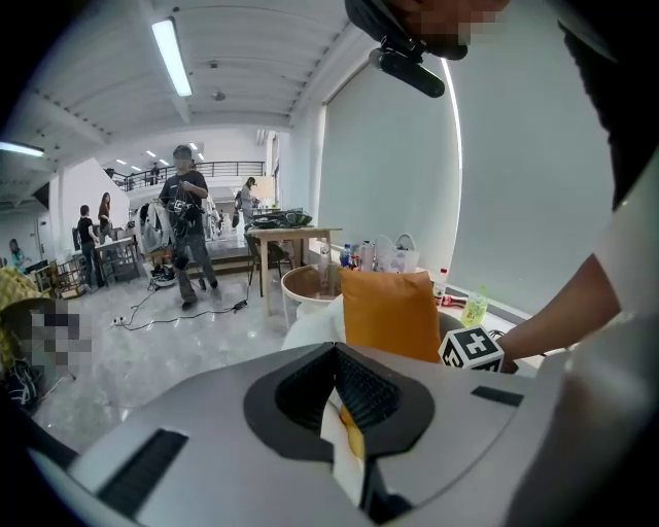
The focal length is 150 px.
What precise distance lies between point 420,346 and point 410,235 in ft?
2.775

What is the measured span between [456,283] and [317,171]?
2.011 meters

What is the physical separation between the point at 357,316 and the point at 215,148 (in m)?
5.454

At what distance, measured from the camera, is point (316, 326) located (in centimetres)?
50.2

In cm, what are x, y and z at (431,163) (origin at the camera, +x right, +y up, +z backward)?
(61.9, 65.0, -77.9)

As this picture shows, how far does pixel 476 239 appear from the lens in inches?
24.52

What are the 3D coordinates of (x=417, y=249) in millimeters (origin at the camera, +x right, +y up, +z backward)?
(607, 121, -1045)

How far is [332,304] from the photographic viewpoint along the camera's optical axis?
2.005ft

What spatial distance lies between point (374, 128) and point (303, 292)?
152.3cm

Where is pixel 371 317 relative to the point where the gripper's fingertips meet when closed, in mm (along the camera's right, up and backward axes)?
(106, -101, -340)

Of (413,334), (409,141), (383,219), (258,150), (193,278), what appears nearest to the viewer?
(413,334)

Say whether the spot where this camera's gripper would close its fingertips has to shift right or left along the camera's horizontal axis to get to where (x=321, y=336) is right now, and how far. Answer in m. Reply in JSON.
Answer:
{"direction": "left", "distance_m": 0.046}

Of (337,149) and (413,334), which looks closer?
(413,334)

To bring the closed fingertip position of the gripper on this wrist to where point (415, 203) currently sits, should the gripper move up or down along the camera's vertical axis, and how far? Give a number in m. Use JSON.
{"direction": "up", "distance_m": 0.491}

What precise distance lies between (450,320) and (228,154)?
563.8cm

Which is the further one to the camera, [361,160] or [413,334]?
[361,160]

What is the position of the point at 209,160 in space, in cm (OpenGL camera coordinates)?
(-345.1, 297.1, -316.9)

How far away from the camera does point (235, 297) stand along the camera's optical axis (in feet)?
4.982

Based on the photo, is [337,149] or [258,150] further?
[258,150]

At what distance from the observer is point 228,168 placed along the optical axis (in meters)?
3.570

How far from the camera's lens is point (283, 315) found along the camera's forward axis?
1.302 m

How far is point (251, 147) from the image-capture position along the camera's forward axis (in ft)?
11.738

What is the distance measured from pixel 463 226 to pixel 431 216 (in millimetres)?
255

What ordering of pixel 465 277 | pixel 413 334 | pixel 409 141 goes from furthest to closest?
pixel 409 141 > pixel 465 277 > pixel 413 334

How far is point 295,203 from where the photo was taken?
99.40 inches

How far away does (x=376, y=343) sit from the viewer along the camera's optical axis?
16.82 inches

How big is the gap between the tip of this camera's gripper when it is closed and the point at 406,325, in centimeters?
43.0
